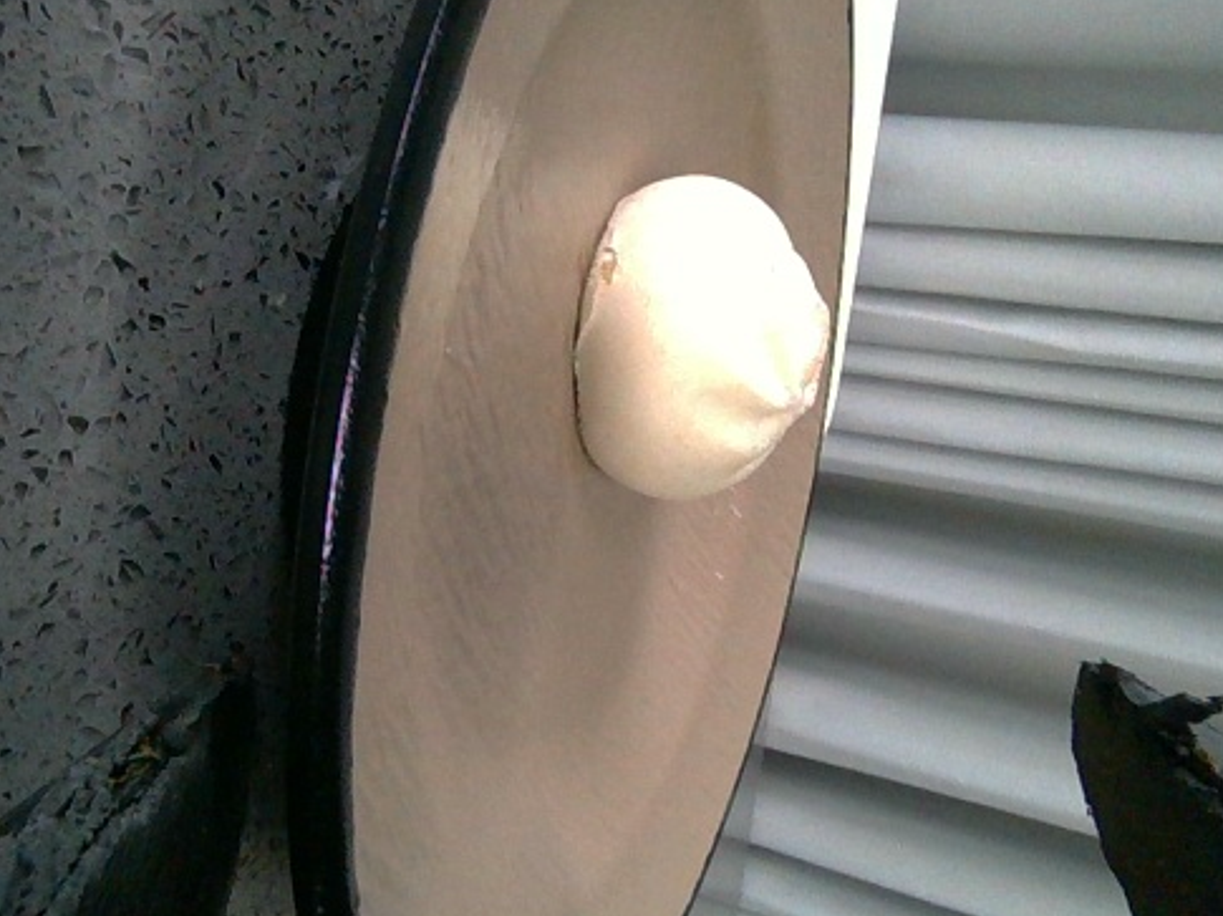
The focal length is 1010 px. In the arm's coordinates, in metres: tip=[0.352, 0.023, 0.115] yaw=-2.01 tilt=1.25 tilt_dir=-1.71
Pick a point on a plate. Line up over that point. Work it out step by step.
Plate: pixel (538, 644)
Spot straight below the gripper: (138, 606)
Gap right in the picture: about 0.077 m
Gap up in the picture: about -0.032 m
Picture right, in the arm's axes = (cos(yaw), sin(yaw)) = (cos(-2.01), sin(-2.01)) = (-0.425, -0.905)
Picture up, in the arm's axes = (-sin(yaw), cos(yaw)) = (0.905, -0.425)
Move = gap right * picture right + gap up * picture up = 0.077 * (-0.425, -0.905) + (-0.032) * (0.905, -0.425) = (-0.062, -0.056) m
New position = tip + move = (0.352, 0.023) + (-0.062, -0.056) = (0.290, -0.033) m
Distance to move = sqrt((-0.062)^2 + (-0.056)^2) = 0.084 m
Lined up before moving (within 0.02 m)? 0.084 >= 0.02, so no
